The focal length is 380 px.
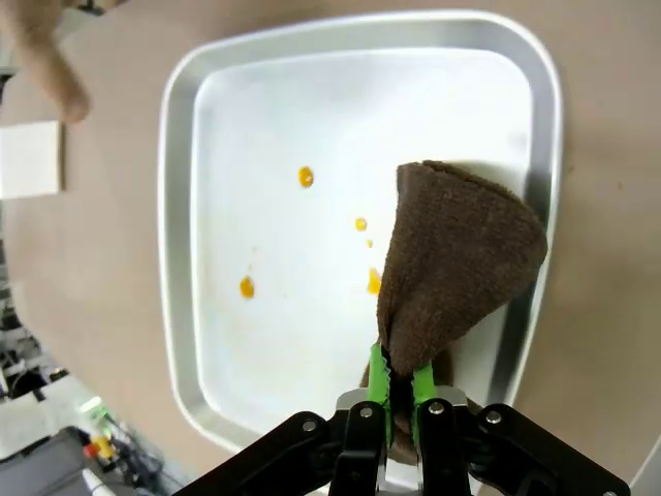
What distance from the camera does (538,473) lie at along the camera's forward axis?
0.228ft

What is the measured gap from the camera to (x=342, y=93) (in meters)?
0.236

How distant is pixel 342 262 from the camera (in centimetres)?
25.9

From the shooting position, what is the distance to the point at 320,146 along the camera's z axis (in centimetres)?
25.0

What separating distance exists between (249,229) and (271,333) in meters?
0.086

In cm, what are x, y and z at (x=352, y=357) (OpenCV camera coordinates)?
(2.1, 7.2, 27.0)

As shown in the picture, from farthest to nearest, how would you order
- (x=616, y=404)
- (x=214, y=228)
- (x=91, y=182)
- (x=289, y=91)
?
(x=91, y=182) > (x=214, y=228) > (x=289, y=91) > (x=616, y=404)

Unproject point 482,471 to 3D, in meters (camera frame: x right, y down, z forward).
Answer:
(0.044, 0.059, 0.087)

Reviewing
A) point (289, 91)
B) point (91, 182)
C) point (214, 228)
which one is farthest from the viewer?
point (91, 182)

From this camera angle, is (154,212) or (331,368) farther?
(154,212)

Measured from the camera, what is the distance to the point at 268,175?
0.904 ft

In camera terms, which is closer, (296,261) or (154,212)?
(296,261)

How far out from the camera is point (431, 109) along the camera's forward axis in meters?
0.211

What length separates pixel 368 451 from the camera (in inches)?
3.21

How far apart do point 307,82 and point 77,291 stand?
459mm

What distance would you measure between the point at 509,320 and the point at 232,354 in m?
0.237

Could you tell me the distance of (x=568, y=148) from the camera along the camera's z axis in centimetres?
17.4

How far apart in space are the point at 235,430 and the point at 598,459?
0.323 meters

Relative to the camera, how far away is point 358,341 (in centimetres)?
26.5

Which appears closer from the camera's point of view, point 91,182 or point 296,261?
point 296,261

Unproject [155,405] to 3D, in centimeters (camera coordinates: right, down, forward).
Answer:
(-21.8, 18.8, 42.8)

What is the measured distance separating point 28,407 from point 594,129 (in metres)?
1.012

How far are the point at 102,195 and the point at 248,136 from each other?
0.239 m
